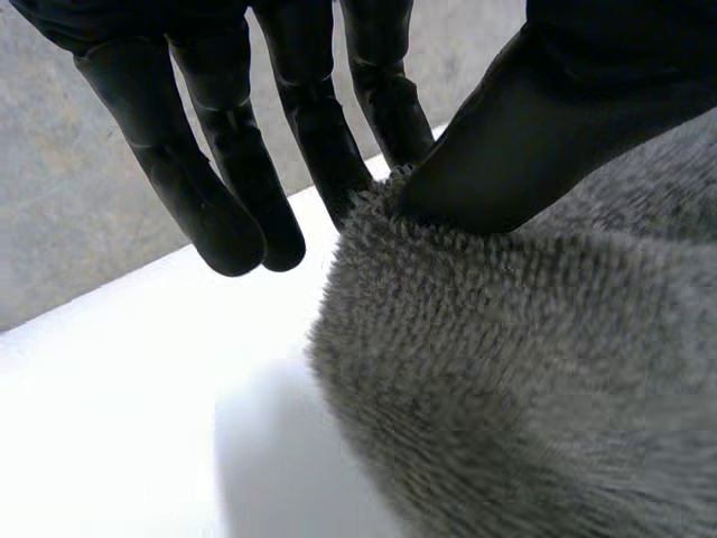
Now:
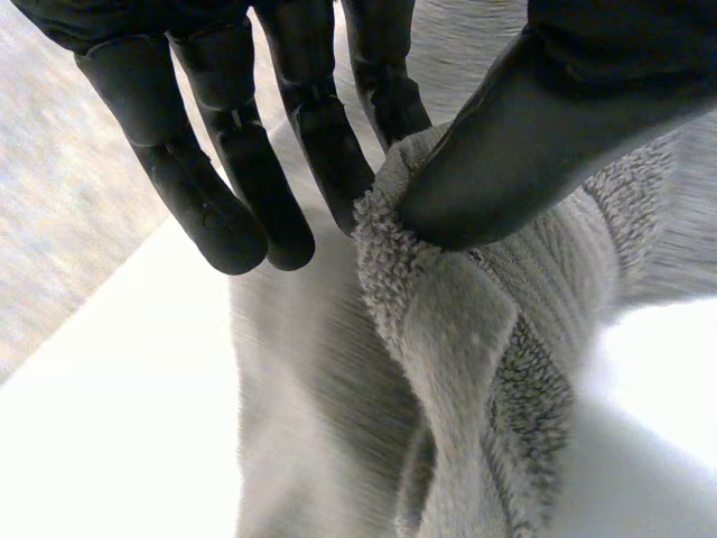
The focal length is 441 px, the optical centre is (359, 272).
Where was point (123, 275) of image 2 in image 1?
[171, 256]
